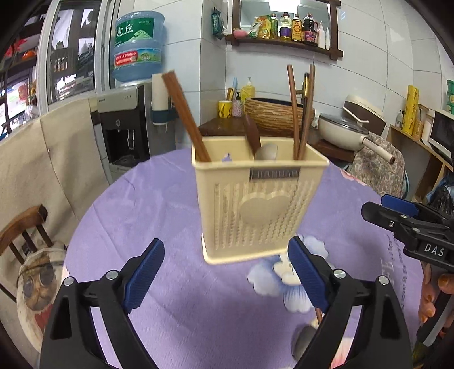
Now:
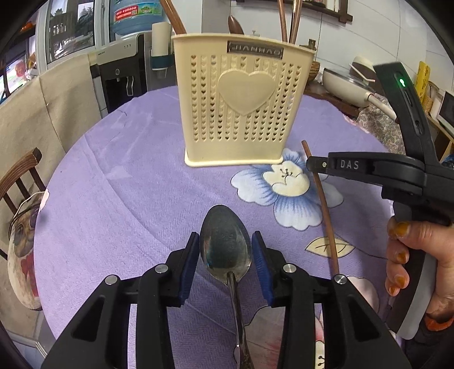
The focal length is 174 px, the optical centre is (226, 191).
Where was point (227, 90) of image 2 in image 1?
[247, 212]
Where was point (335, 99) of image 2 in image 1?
[331, 148]
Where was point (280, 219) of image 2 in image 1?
[289, 306]
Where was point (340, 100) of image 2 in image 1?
[336, 147]
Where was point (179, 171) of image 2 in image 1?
[200, 270]
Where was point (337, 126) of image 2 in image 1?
[336, 189]
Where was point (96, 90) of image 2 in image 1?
[96, 139]
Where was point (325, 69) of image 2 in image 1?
[320, 116]
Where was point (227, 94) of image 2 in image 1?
[247, 214]
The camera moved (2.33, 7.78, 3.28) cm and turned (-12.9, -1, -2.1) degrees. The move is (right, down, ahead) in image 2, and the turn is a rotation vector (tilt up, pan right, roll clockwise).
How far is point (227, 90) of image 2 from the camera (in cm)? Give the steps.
In image 1: (247, 212)
Lens distortion: too large to triangulate
Depth: about 14.6 cm
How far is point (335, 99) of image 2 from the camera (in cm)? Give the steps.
In image 1: (331, 148)
Lens distortion: too large to triangulate
Depth: about 58.6 cm
